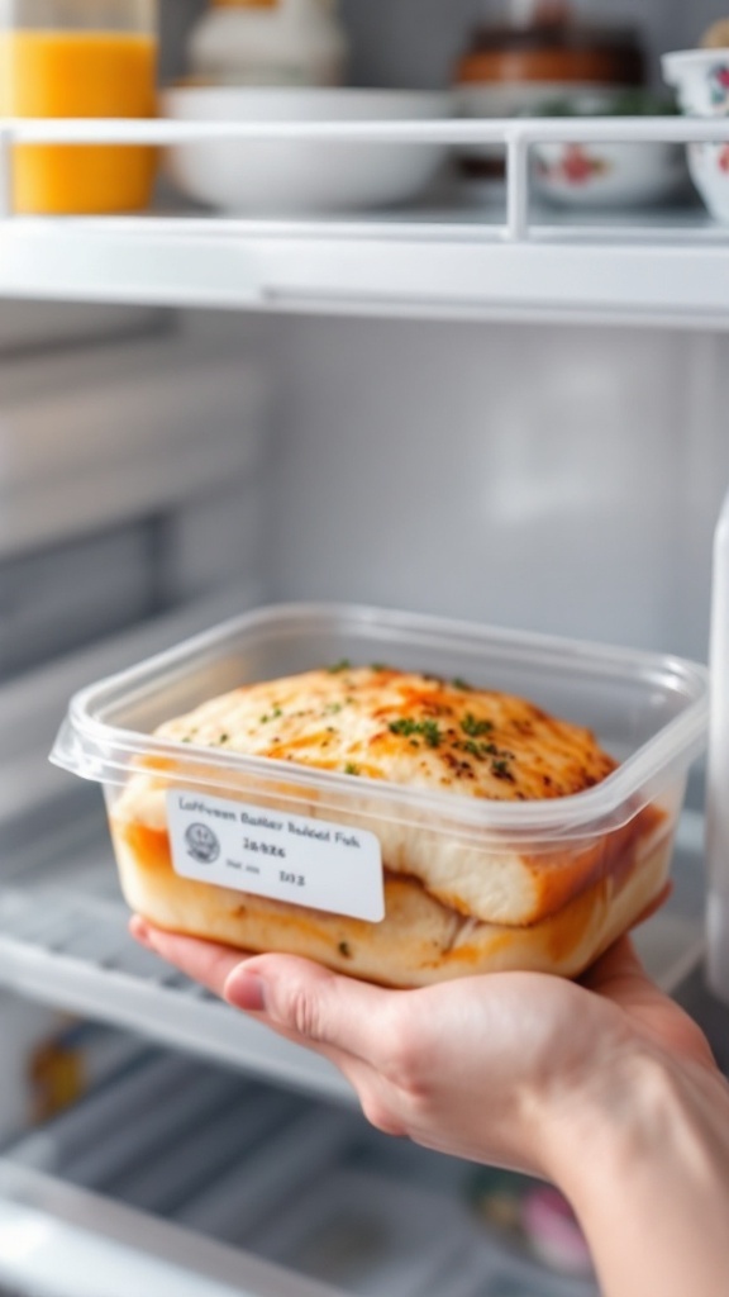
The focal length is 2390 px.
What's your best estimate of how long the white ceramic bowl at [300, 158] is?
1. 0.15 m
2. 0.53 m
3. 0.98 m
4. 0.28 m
1
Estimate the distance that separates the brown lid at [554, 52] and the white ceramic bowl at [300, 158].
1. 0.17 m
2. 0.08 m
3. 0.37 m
1
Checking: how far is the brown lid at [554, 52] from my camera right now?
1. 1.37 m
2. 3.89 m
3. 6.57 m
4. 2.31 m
1
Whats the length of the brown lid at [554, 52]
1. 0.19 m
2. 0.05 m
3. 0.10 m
3
